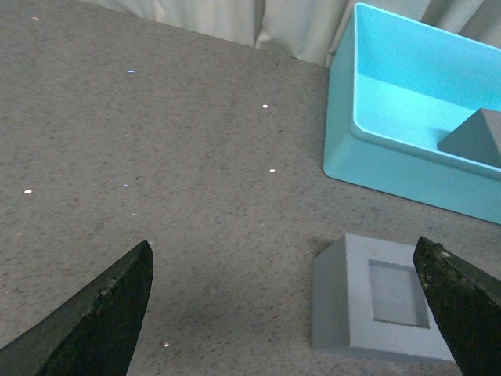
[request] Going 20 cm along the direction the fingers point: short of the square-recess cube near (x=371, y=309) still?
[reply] no
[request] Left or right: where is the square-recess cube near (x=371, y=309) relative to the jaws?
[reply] right
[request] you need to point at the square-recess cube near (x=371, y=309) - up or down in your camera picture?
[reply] down
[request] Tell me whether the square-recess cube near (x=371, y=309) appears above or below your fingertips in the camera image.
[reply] below
